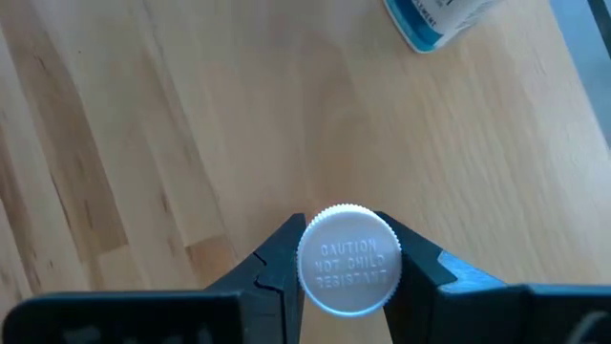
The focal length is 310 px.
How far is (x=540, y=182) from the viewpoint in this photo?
156 millimetres

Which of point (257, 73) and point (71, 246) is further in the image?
point (71, 246)

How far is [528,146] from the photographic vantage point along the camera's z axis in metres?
0.156

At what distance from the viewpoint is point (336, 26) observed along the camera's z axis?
15.0cm

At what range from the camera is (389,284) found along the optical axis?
0.248ft

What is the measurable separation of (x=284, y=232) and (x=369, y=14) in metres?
0.121

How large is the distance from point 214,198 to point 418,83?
4.43 inches

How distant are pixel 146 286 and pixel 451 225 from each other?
0.851 ft

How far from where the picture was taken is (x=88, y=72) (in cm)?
28.1

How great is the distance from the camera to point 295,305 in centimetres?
7.3

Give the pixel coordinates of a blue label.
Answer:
(439, 14)

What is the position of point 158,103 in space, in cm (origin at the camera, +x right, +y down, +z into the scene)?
(-14.1, -6.4, 28.5)

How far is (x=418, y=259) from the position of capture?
7.1 centimetres

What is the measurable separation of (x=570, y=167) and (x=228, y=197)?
173 millimetres

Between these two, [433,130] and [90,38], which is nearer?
[433,130]

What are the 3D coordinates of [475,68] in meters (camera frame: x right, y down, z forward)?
(0.084, -0.053, 0.156)

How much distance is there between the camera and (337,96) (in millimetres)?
149

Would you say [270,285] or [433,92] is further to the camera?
[433,92]
